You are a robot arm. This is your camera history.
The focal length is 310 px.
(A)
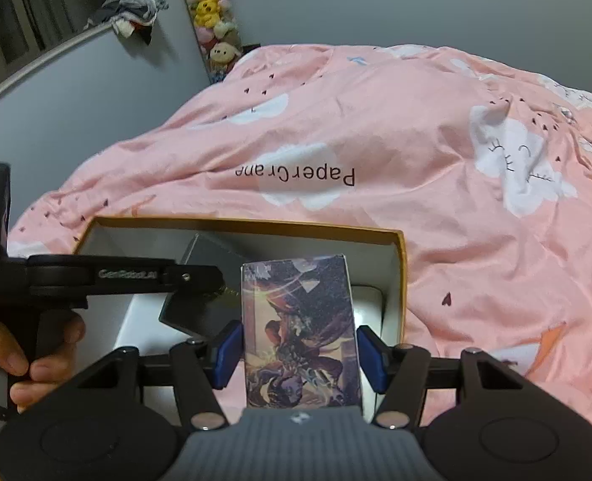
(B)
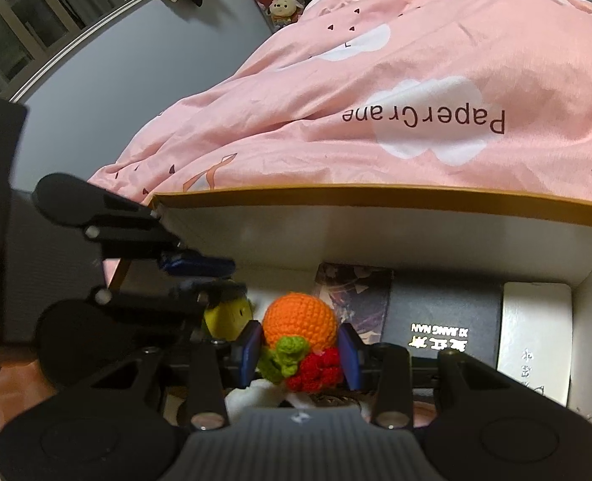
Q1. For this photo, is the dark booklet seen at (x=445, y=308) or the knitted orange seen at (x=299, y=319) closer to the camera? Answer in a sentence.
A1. The knitted orange is in front.

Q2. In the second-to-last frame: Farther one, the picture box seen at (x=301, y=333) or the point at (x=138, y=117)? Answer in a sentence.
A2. The more distant is the point at (x=138, y=117).

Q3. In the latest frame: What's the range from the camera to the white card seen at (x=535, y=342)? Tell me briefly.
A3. About 14.0 centimeters.

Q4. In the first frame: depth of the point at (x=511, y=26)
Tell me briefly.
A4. 105.7 centimeters, roughly.

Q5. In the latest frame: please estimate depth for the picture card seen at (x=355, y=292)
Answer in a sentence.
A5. It's 20.9 centimeters away.

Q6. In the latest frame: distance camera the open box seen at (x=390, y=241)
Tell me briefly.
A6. 17.5 centimeters or so.

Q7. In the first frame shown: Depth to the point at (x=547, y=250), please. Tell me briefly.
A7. 28.9 centimeters, roughly.

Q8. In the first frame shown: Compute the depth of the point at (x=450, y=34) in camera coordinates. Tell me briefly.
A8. Roughly 126.4 centimeters.

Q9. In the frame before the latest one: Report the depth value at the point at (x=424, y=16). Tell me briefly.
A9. Estimated at 125.0 centimeters.

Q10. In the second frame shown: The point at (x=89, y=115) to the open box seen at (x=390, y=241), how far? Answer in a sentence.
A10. My estimate is 132.2 centimeters.

